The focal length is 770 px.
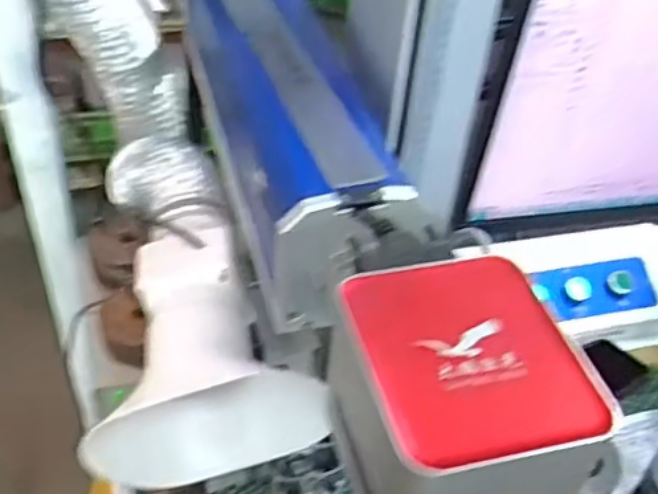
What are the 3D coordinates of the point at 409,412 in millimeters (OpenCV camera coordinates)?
(35, 72, 331)

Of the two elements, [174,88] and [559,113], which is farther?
[559,113]

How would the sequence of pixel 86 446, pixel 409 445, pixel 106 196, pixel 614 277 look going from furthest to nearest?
pixel 614 277, pixel 106 196, pixel 86 446, pixel 409 445

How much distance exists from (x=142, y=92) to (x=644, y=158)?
0.81m

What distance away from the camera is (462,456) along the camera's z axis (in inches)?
12.47

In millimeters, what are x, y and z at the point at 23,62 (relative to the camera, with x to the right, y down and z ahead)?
(-259, -154, 665)

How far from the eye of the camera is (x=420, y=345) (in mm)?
358

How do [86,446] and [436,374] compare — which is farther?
[86,446]

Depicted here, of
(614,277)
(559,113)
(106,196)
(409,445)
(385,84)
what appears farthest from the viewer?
(559,113)

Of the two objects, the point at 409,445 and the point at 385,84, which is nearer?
the point at 409,445

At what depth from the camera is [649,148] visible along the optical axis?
49.01 inches

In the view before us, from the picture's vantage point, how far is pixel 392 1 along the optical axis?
0.57m

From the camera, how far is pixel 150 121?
0.90 m

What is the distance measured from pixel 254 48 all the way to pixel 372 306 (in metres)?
0.30

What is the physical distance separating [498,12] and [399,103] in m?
0.10

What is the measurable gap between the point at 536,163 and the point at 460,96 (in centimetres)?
87.9

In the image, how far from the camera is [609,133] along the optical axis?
1.30m

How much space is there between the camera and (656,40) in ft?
3.79

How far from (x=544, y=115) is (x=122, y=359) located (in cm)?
97.2

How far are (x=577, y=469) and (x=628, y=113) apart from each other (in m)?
0.67

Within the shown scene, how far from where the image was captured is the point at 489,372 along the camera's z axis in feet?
1.13

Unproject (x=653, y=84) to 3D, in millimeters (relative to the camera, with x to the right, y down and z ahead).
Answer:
(485, -241, 1190)

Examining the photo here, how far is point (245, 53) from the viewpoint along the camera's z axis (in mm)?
615
